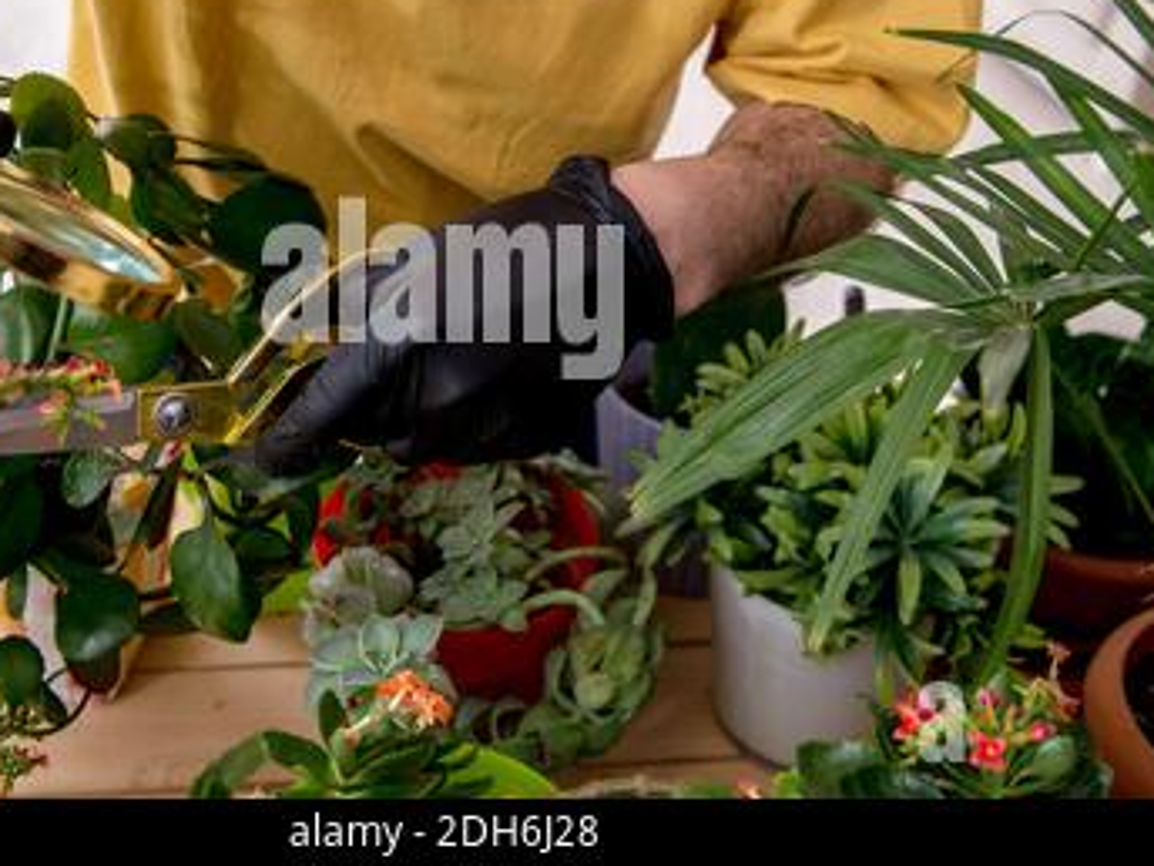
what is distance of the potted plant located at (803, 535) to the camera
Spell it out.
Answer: ninety-two centimetres
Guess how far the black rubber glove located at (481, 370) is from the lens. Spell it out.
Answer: eighty-seven centimetres
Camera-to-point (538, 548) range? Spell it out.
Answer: ninety-six centimetres
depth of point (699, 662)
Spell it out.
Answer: one hundred two centimetres
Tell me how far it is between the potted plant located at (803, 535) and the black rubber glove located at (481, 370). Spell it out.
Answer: sixteen centimetres
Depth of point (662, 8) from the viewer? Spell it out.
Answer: one hundred four centimetres
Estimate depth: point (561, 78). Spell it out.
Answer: one hundred six centimetres
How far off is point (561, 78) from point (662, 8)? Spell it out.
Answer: six centimetres
